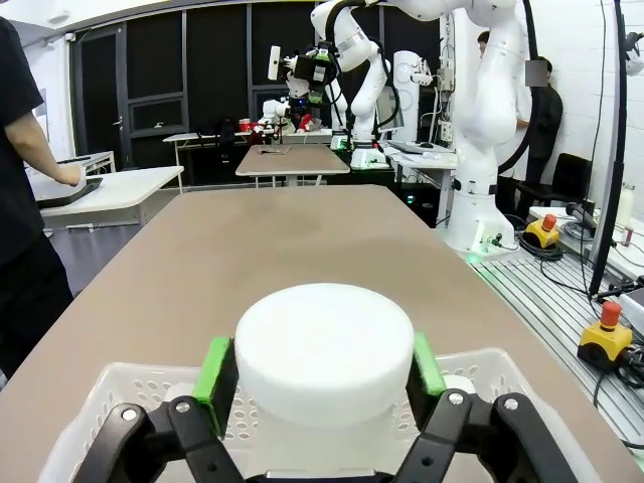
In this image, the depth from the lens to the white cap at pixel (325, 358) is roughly 9 cm.
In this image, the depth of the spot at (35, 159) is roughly 76 cm.
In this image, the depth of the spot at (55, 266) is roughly 93 cm.
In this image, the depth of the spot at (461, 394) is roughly 9 cm.
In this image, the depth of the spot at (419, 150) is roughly 238 cm.
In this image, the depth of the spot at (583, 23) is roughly 196 cm.
